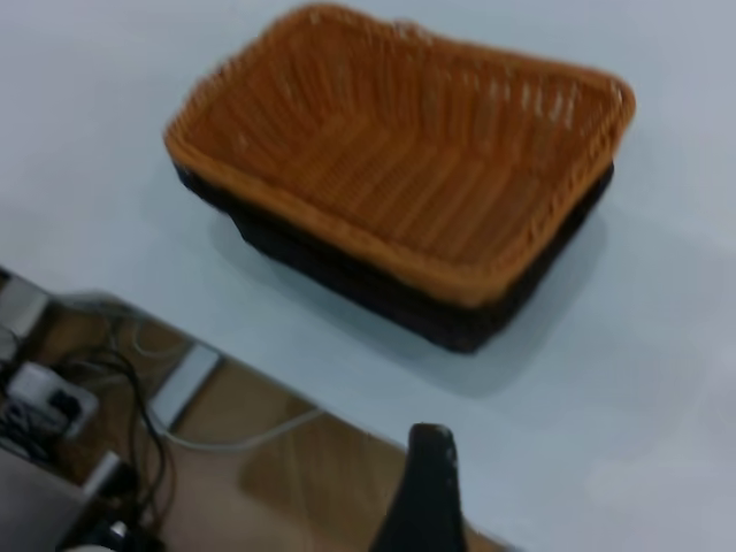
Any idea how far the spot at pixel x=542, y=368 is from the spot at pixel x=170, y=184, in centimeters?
It's about 37.4 cm.
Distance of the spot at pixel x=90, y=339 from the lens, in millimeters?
Roughly 1530 mm.
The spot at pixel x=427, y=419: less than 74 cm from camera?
yes
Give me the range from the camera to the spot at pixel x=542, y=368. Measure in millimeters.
About 516 mm from the camera.
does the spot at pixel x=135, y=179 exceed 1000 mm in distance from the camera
no
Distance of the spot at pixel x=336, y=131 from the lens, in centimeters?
About 61.0 cm from the camera.
